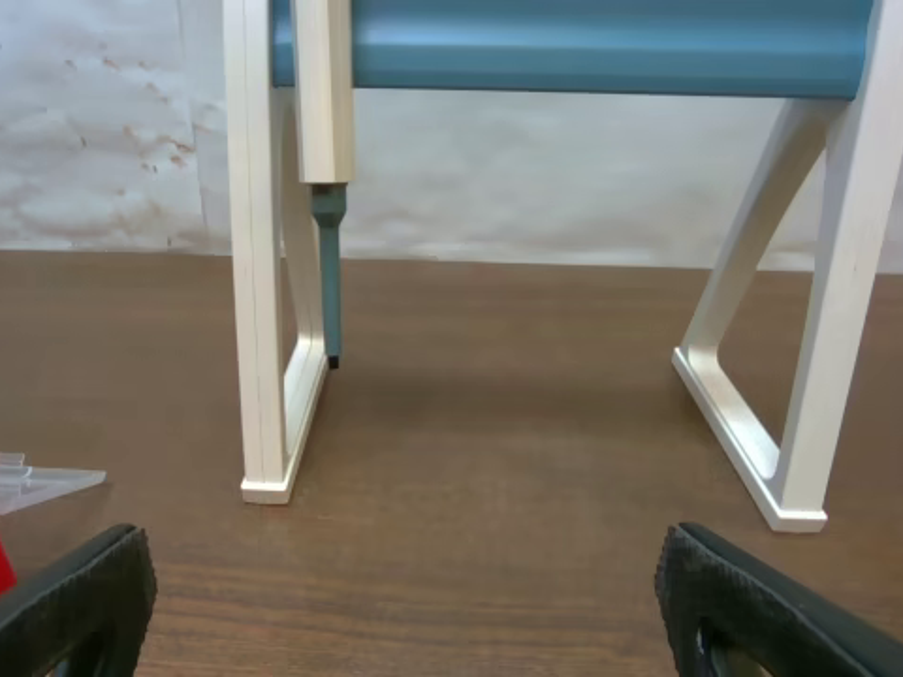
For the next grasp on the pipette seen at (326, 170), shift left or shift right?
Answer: left
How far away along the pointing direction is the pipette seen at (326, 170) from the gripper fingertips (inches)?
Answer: 7.3
